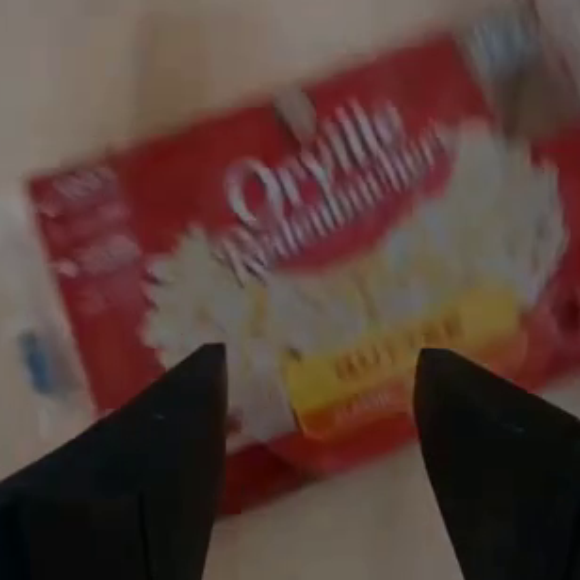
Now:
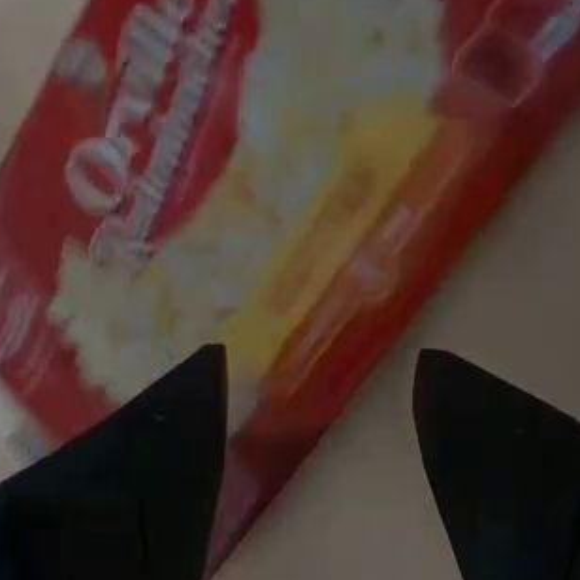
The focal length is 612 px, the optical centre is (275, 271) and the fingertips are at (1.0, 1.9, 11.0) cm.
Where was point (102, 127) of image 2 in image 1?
[279, 163]
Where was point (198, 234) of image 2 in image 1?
[309, 288]
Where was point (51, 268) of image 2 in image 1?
[169, 234]
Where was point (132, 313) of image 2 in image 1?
[222, 311]
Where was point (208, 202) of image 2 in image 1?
[328, 272]
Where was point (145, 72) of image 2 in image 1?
[338, 154]
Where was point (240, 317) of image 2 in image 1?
[307, 364]
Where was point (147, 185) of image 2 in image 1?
[288, 229]
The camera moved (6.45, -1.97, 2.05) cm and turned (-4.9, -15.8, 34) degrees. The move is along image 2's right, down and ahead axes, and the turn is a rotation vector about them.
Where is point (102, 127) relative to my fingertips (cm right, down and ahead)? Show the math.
Same point in image 1: (279, 163)
Lens distortion: small
Without the rotation = (279, 163) rotated by (4.9, 15.8, -34) degrees = (363, 74)
Shift in x = 363 - 102 = 261 px
Pixels from centre = 363 - 275 = 88 px
Depth = (focal length * move right - pixels from centre * move ahead) / shift = (612 * 6.45 - 88 * 2.05) / 261 = (3947.4 - 180.4) / 261 = 3767 / 261 = 14.4 cm
Right of the camera = (x - centre x) * depth / focal length = (102 - 275) * 14.4 / 612 = -4.1 cm
Down from the camera = (y - centre y) * depth / focal length = (127 - 271) * 14.4 / 612 = -3.4 cm
From the fingertips = (right, down, depth) - fingertips = (-4.1, -3.4, 14.4) - (1.0, 1.9, 11.0) = (-5.1, -5.3, 3.4) cm
Would closing now pinch that exact spot? no
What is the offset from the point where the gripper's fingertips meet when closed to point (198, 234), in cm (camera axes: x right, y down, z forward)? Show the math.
Same point in image 1: (309, 288)
Lens distortion: small
Without the rotation = (309, 288) rotated by (4.9, 15.8, -34) degrees = (464, 164)
Shift in x = 464 - 198 = 266 px
Pixels from centre = 464 - 275 = 189 px
Depth = (focal length * move right - pixels from centre * move ahead) / shift = (612 * 6.45 - 189 * 2.05) / 266 = (3947.4 - 387.45) / 266 = 3559.95 / 266 = 13.4 cm
Right of the camera = (x - centre x) * depth / focal length = (198 - 275) * 13.4 / 612 = -1.7 cm
Down from the camera = (y - centre y) * depth / focal length = (234 - 271) * 13.4 / 612 = -0.8 cm
From the fingertips = (right, down, depth) - fingertips = (-1.7, -0.8, 13.4) - (1.0, 1.9, 11.0) = (-2.7, -2.7, 2.4) cm
Would closing now pinch that exact spot? no
